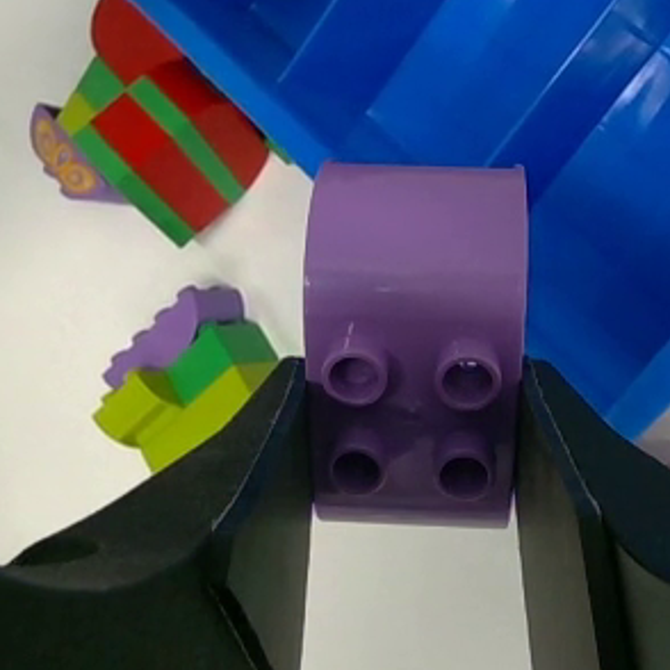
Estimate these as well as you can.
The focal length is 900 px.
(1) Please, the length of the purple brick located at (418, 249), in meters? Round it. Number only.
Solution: 0.05
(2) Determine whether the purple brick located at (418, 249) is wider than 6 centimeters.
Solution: no
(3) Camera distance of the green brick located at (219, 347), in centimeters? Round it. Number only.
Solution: 37
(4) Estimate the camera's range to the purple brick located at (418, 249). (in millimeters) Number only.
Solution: 127
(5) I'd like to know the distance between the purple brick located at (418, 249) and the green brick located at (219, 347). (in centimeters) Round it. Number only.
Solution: 26
